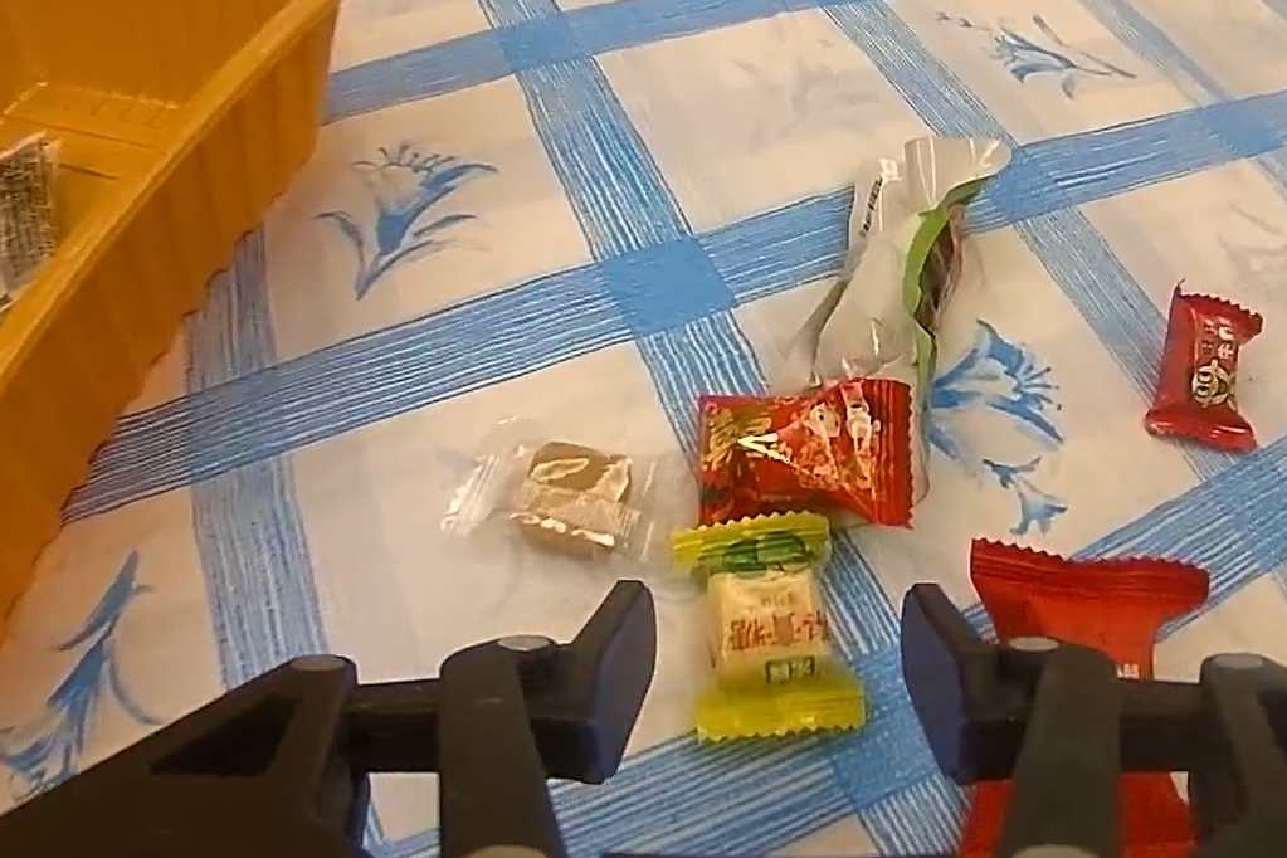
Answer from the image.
Turn the image a quarter turn counterclockwise. Which of the long green-and-silver packet @ (907,245) or the red snack pack would then be further right?
=> The red snack pack.
Suppose the wrist-camera picture is spun 180 degrees. Of the red snack pack or the yellow-green wrapped candy @ (769,635), which ends up closer to the image's bottom?
=> The red snack pack.
From the camera's view, which of left or right makes the statement 'the red snack pack lies to the ___ of the small red candy @ (1205,371)' untrue?
=> Right.
Which way should the camera pan to bring the long green-and-silver packet @ (907,245) to the centre of the view, left or right?
=> Right.
If a visual-servo error is the yellow-green wrapped candy @ (769,635)'s pixel position minus the small red candy @ (1205,371)'s, does the x part of that error point right or left?
=> Left.
Hit the long green-and-silver packet @ (907,245) from its right side, as seen in the image: would it move toward the picture's middle?
=> Yes.
